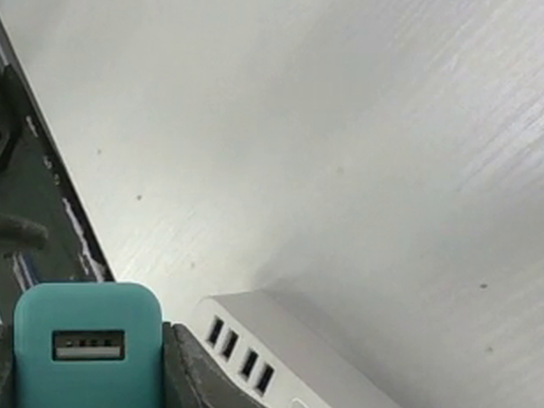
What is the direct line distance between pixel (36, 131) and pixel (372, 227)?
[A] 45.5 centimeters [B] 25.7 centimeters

[B] 25.7 centimeters

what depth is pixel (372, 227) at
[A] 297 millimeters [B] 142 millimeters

[A] 297 millimeters

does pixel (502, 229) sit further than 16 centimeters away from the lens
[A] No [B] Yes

[B] Yes

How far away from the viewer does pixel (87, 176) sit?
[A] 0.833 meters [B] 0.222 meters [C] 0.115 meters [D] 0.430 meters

[D] 0.430 meters

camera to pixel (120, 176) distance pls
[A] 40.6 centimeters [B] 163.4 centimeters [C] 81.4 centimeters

[A] 40.6 centimeters

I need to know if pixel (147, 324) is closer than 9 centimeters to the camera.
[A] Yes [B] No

[B] No

